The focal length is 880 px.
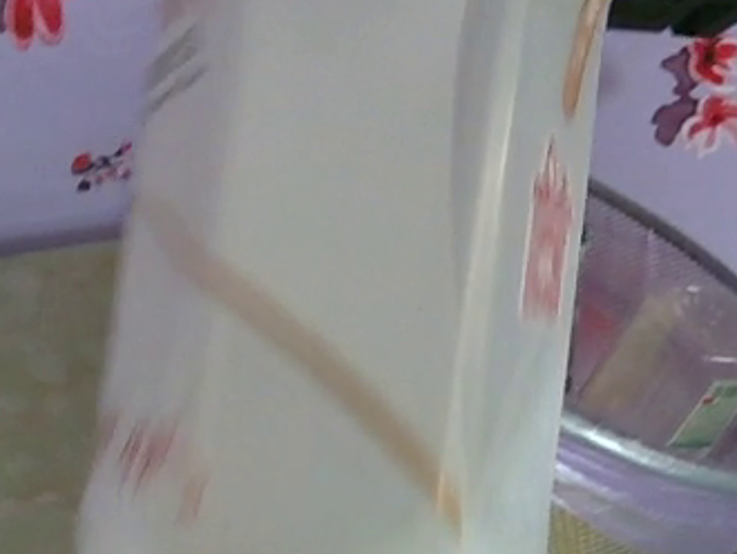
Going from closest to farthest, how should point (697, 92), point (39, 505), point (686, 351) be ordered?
point (686, 351) < point (39, 505) < point (697, 92)

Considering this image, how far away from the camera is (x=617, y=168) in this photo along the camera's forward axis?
718mm

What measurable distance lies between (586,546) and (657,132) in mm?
488

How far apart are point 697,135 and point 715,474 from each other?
473 mm

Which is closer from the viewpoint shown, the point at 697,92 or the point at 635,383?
the point at 635,383

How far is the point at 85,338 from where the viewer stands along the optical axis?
64.5 cm

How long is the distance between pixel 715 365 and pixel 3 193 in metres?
0.53

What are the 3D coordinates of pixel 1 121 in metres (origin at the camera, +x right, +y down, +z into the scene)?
(-0.261, -0.110, 0.648)

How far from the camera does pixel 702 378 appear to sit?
1.369ft

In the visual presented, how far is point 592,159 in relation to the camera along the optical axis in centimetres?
72.7

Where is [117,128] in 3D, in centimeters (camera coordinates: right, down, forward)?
(-20.5, -12.0, 73.9)

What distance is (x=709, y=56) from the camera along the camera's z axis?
668 millimetres

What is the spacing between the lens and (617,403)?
1.462 ft

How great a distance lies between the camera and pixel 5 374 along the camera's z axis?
58.0 cm

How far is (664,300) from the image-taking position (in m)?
0.45

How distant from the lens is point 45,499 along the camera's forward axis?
0.51 metres

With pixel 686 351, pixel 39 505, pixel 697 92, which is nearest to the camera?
pixel 686 351

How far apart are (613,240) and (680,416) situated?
0.11 meters

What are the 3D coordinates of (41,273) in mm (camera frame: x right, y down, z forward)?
(-250, -2, 688)

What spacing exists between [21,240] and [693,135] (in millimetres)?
540

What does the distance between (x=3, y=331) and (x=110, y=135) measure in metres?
0.20
